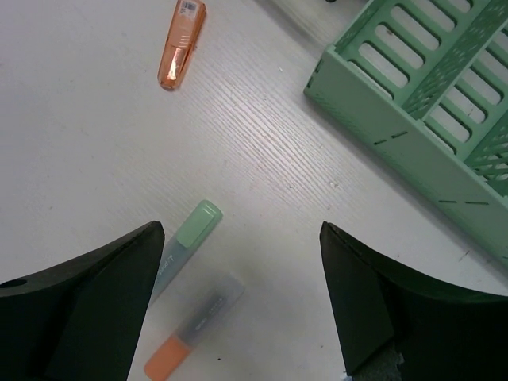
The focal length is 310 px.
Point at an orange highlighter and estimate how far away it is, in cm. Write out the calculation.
Location: (171, 353)
Edges: (184, 321), (203, 337)
Size in the image = sqrt((203 - 184)**2 + (337 - 321)**2) = 25 px
Actual size ~ 2.3 cm
Distance from the camera = focal length * actual size / size in the image = 310 * 2.3 / 25 = 28.5 cm
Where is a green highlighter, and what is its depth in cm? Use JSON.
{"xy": [205, 217], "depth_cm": 28.4}
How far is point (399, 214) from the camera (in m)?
0.299
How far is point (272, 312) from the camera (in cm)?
29.8
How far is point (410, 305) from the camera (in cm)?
6.5
